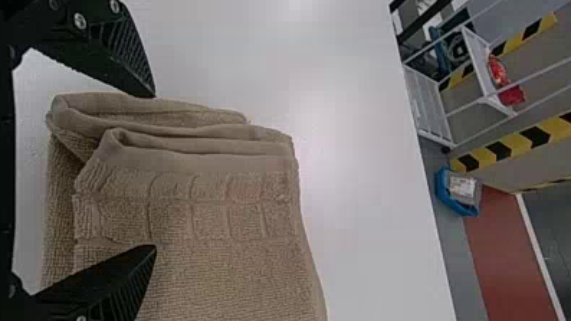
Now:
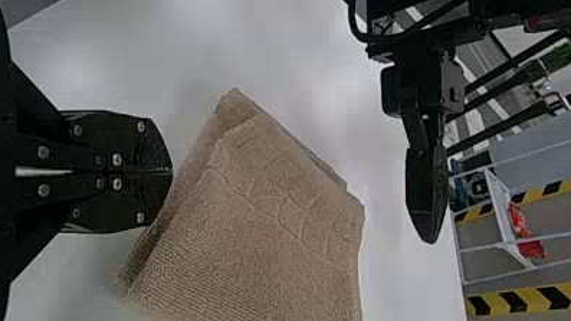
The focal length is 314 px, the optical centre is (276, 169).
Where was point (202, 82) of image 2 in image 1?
out of view
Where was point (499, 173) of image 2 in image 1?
[477, 28]
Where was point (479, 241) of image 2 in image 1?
[463, 101]
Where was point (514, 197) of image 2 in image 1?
[494, 50]
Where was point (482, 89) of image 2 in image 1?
out of view
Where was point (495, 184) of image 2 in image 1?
[474, 41]
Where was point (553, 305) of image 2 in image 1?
[534, 144]
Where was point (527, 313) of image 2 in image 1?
[512, 157]
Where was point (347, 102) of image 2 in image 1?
out of view
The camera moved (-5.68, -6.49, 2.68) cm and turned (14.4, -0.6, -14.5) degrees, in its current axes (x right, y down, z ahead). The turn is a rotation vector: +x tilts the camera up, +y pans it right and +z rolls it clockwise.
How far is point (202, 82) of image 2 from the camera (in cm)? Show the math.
Same point in image 1: out of view, so can't triangulate
Estimated depth ≈ 32.3 cm
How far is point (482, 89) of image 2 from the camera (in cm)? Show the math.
Same point in image 1: out of view, so can't triangulate
Estimated depth ≈ 467.9 cm
